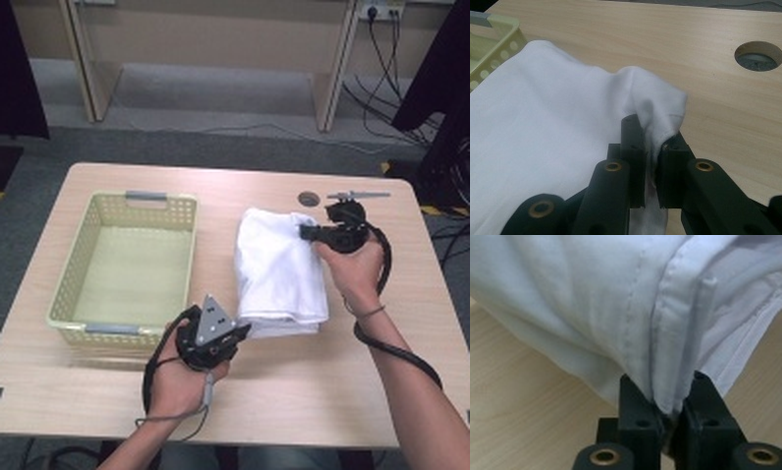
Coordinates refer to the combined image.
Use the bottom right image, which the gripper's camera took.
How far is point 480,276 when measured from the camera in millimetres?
135

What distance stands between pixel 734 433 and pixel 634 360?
29 millimetres

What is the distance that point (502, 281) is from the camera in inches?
5.08

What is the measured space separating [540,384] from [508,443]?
0.132 feet

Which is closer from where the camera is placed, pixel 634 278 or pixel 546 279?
pixel 634 278

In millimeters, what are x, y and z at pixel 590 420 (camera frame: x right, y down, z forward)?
(-19, 36, 192)

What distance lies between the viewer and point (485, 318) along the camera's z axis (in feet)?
0.84

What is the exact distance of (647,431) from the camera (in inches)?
3.06

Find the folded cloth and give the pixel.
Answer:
(613, 262)

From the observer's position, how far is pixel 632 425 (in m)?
0.08

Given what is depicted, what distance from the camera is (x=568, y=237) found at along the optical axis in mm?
94

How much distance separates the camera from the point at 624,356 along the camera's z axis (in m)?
0.09

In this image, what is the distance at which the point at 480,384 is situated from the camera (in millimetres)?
213

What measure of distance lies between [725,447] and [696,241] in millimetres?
44

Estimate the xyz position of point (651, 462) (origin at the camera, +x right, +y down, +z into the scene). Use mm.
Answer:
(6, 24, 78)

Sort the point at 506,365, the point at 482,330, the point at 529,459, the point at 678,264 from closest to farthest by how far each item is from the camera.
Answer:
the point at 678,264
the point at 529,459
the point at 506,365
the point at 482,330

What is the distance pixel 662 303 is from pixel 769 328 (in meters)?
0.18

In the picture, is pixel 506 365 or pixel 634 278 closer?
pixel 634 278
